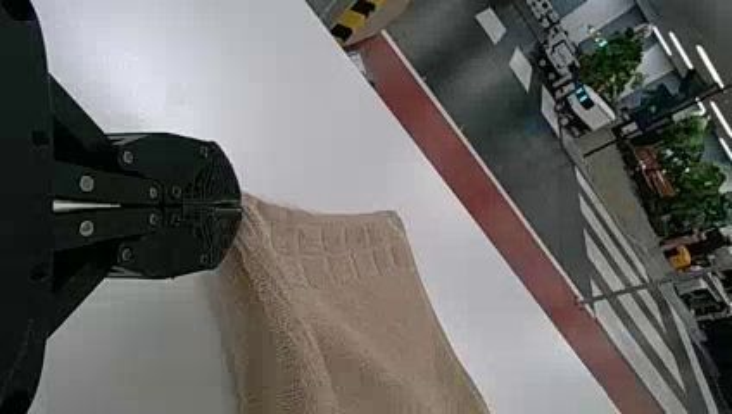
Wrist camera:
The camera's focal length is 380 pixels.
farther from camera (the point at (x=335, y=33) vs the point at (x=536, y=157))	The point at (x=536, y=157).
the point at (x=408, y=292) range from camera	39 cm.
line length the point at (x=618, y=344) to the point at (x=332, y=75)	415 cm.
the point at (x=332, y=75) z-depth	48 cm.
